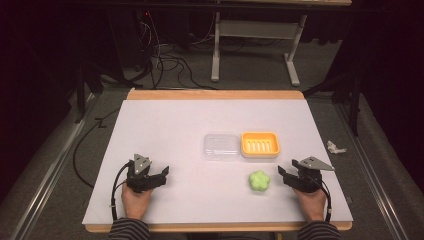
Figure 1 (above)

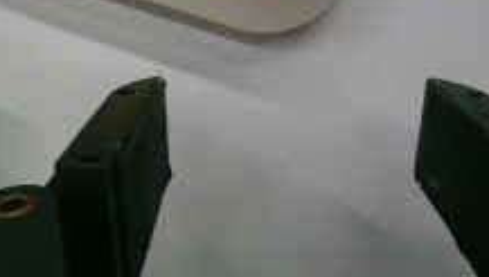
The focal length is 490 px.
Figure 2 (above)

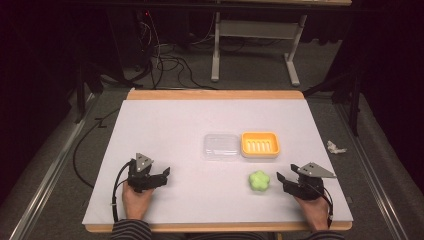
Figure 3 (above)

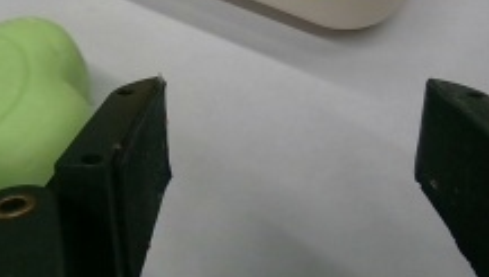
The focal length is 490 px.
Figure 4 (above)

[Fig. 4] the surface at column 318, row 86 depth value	0.16 m
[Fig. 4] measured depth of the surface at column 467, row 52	0.17 m
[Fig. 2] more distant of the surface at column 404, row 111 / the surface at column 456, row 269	the surface at column 404, row 111
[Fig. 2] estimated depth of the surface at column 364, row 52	0.15 m
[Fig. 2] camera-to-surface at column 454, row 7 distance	0.16 m
